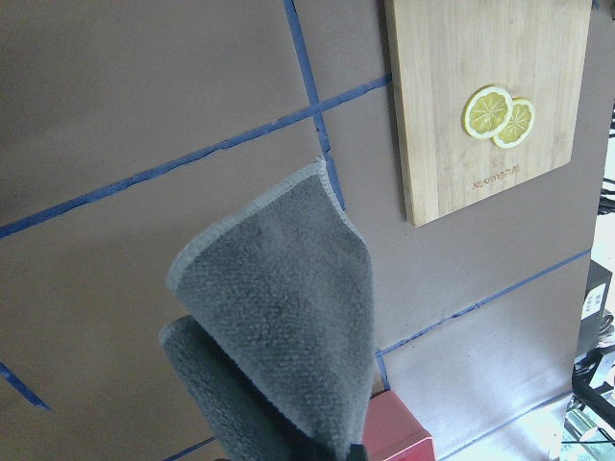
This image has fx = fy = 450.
**Question:** Camera-to-point at (175, 279) range? (Unit: cm) Roughly is fine.
**Answer:** approx. 16 cm

**Question:** which one closer to camera, the point at (600, 118) or the point at (269, 215)?
**Answer:** the point at (269, 215)

**Question:** How far into the scene is the point at (257, 419), counting from the camera? (Unit: cm) Roughly is fine.
**Answer:** approx. 16 cm

**Question:** the point at (219, 26) or the point at (520, 136) nearer to camera
**Answer:** the point at (219, 26)

**Question:** how far the point at (219, 26) from the point at (600, 118)
(Unit: cm) Roughly is fine.
**Answer:** approx. 51 cm

**Question:** I'd like the distance from the camera to the point at (583, 153). (Unit: cm) Roughly is fine.
**Answer:** approx. 61 cm

